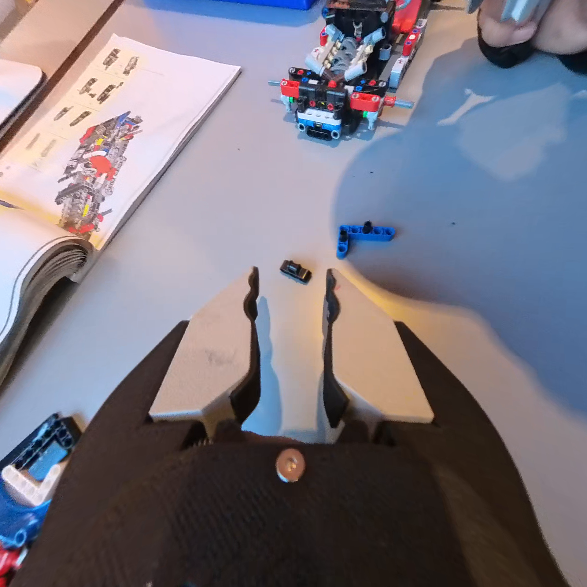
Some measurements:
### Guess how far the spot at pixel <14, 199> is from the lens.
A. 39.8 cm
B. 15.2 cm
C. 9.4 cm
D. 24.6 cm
D

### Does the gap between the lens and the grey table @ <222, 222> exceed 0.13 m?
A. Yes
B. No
A

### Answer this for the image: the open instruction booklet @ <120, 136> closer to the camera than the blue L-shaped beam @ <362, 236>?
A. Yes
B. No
B

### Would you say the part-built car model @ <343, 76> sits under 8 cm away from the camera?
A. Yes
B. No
B

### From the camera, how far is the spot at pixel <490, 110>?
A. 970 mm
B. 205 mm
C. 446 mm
B

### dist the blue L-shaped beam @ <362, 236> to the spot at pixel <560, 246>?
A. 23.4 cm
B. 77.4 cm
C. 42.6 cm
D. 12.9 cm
D

